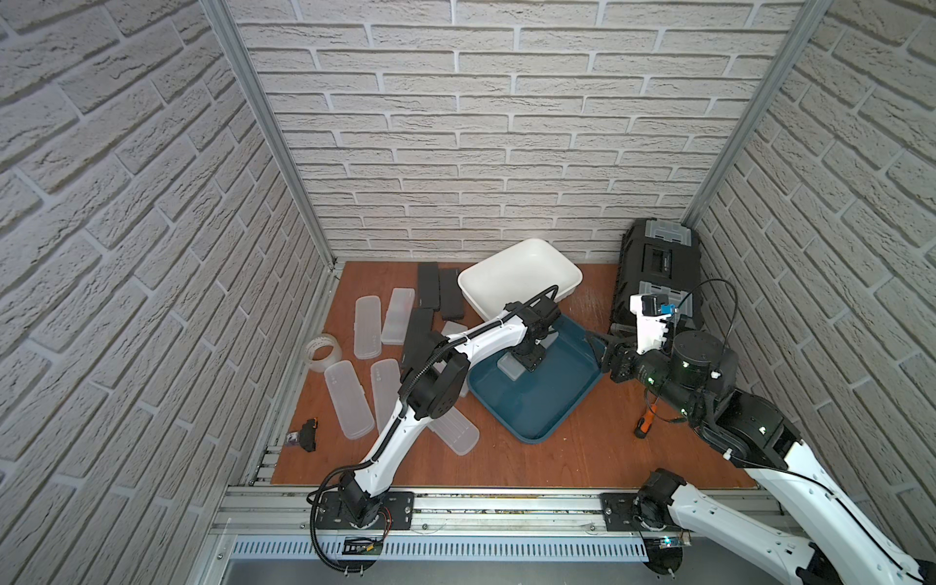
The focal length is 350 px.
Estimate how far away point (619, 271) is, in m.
1.068
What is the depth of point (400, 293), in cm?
110.9
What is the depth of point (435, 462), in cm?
82.5
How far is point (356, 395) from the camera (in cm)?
92.1
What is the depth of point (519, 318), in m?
0.714
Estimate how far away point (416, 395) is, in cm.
60.8
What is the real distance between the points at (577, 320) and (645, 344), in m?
0.541
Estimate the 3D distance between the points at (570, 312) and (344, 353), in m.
0.686
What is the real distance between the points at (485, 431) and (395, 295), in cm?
49.9
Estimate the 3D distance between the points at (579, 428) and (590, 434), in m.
0.027
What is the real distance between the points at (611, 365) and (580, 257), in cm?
76.5
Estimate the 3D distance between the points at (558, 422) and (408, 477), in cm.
36.4
